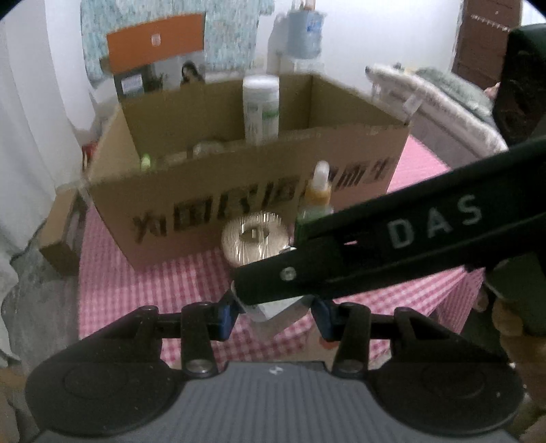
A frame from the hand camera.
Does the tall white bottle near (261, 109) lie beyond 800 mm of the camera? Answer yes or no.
No
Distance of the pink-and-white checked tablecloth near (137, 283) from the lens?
The depth is 227 mm.
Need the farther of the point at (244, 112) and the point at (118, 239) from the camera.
The point at (244, 112) is the more distant one.
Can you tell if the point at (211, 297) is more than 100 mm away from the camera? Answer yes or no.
Yes
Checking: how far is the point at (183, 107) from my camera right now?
Approximately 335 mm.
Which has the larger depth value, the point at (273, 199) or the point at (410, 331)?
The point at (273, 199).
